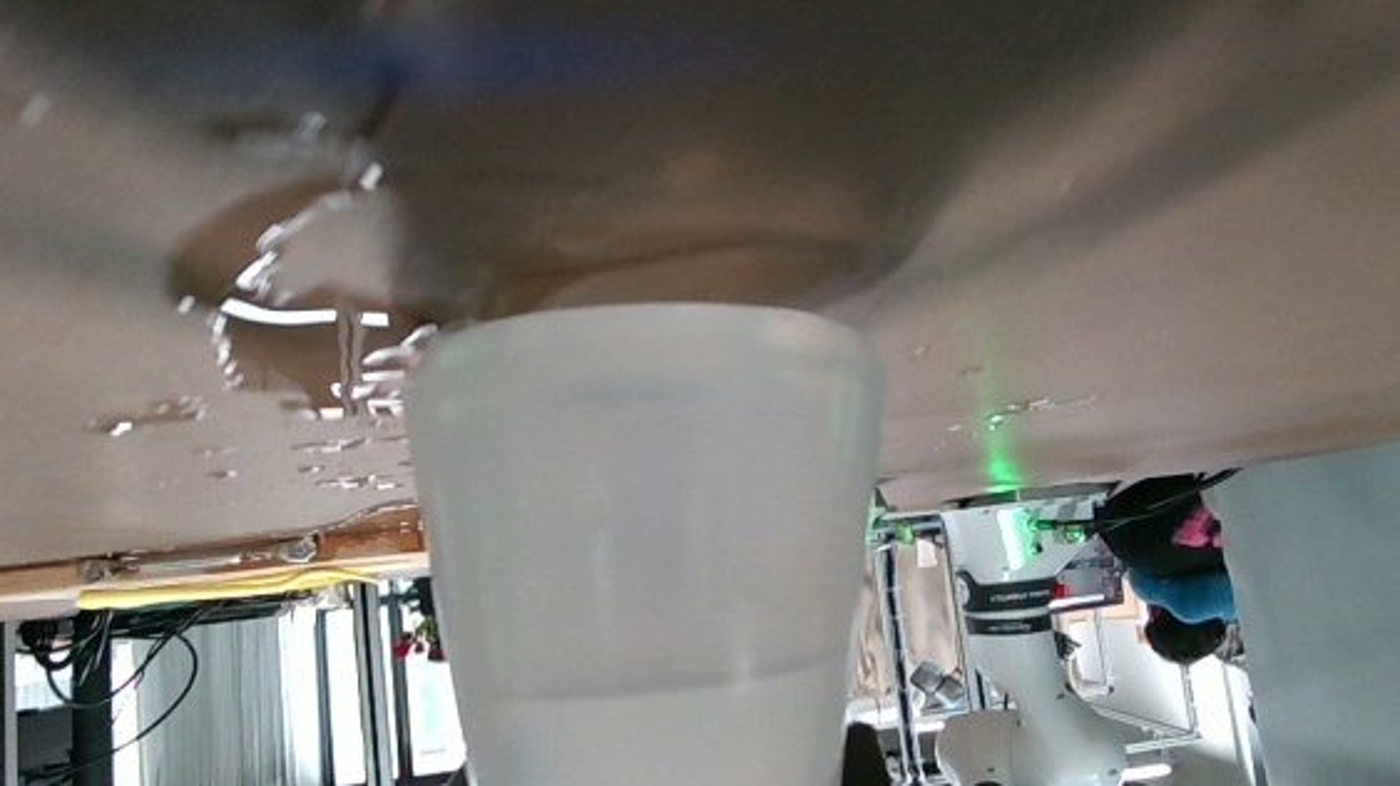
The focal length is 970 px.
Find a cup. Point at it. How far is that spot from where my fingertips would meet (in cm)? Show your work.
Where the fingertips would meet: at (678, 764), depth ~ 16.4 cm
Cup: at (645, 478), depth ~ 11.5 cm
Forward = object depth - fingertip depth = 11.5 - 16.4 = -4.9 cm
Right of the fingertips ~ -0.1 cm
Down from the fingertips ~ -5.2 cm
Straight-line distance = sqrt(forward**2 + right**2 + down**2) = sqrt((-4.9)**2 + (-0.1)**2 + (-5.2)**2) = 7.1 cm
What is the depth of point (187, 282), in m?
0.111
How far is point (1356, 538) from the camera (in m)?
1.728
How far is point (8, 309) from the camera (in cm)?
11.4
